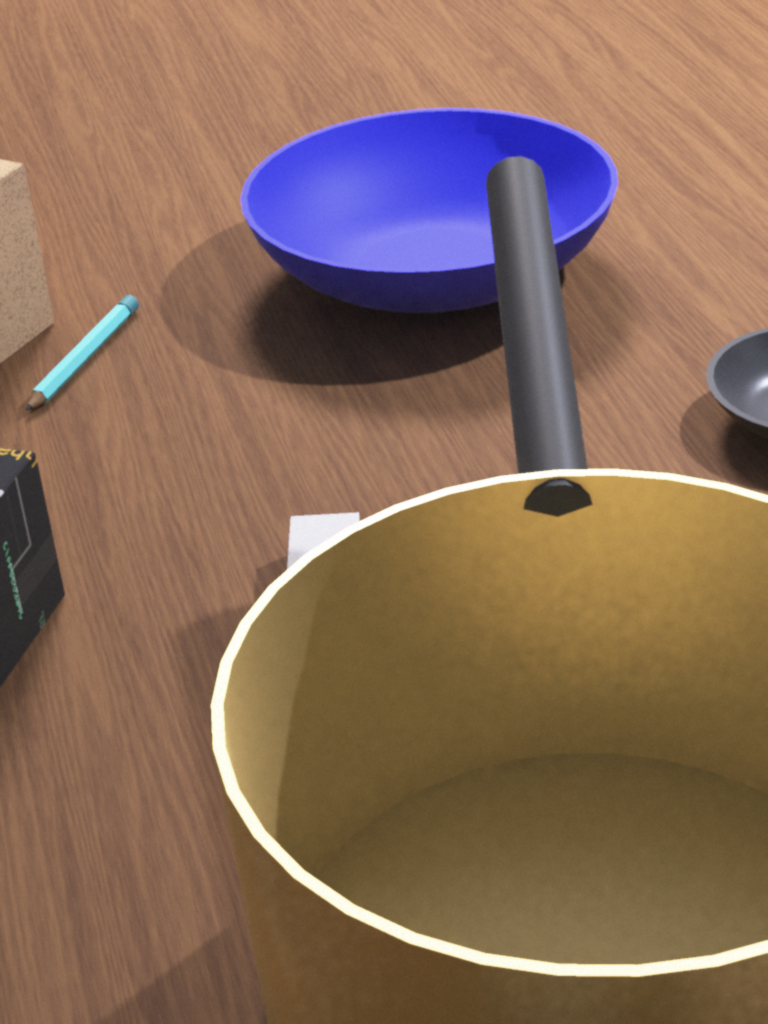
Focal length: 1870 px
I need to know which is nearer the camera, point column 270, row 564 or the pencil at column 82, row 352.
point column 270, row 564

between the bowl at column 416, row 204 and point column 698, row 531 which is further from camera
the bowl at column 416, row 204

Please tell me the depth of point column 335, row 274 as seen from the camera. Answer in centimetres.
roughly 84.8 cm

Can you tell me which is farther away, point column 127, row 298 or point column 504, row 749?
point column 127, row 298

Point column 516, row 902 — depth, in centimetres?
roughly 57.8 cm

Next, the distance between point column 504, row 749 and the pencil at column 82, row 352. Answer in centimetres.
roughly 34.3 cm

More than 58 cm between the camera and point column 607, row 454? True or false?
true

